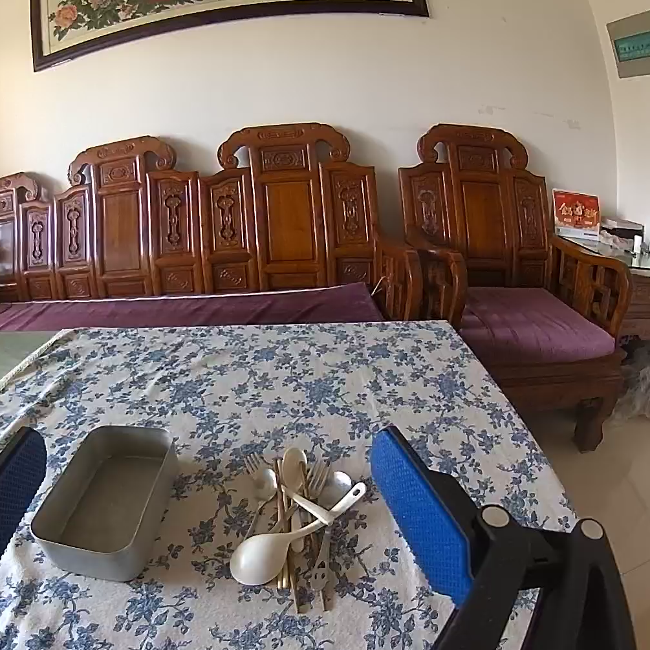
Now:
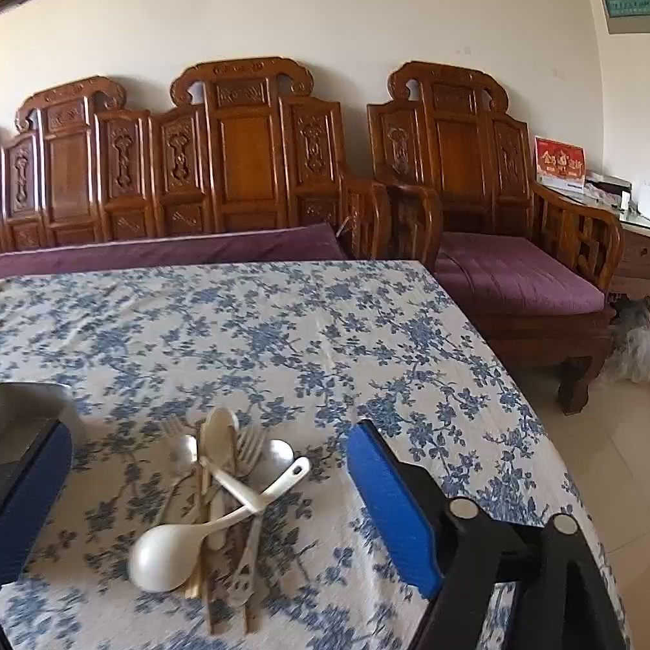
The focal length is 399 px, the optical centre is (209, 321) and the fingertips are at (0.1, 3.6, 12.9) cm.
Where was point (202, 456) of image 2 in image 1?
[280, 485]
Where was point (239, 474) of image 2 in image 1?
[310, 497]
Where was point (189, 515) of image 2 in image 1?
[274, 528]
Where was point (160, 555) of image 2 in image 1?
[257, 557]
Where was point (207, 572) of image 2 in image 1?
[292, 568]
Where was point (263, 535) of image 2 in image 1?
[331, 541]
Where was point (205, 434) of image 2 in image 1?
[282, 469]
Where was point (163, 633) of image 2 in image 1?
[261, 615]
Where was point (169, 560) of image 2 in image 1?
[264, 560]
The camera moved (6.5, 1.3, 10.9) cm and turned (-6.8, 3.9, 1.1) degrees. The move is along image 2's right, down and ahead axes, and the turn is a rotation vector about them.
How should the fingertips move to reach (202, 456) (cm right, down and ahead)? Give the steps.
Match in image 1: (280, 485)
Lens distortion: too large to triangulate
Depth ≈ 36.6 cm
Right of the camera ≈ -0.7 cm
Down from the camera ≈ 12.9 cm
Offset = (right, down, depth) - fingertips = (-0.7, 12.9, 36.6) - (0.1, 3.6, 12.9) = (-0.8, 9.3, 23.7) cm
Between the fingers? no
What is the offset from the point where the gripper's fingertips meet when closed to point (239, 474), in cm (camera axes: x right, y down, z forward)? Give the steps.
Match in image 1: (310, 497)
Lens distortion: too large to triangulate
Depth ≈ 34.5 cm
Right of the camera ≈ 2.8 cm
Down from the camera ≈ 14.0 cm
Offset = (right, down, depth) - fingertips = (2.8, 14.0, 34.5) - (0.1, 3.6, 12.9) = (2.7, 10.4, 21.6) cm
Between the fingers? no
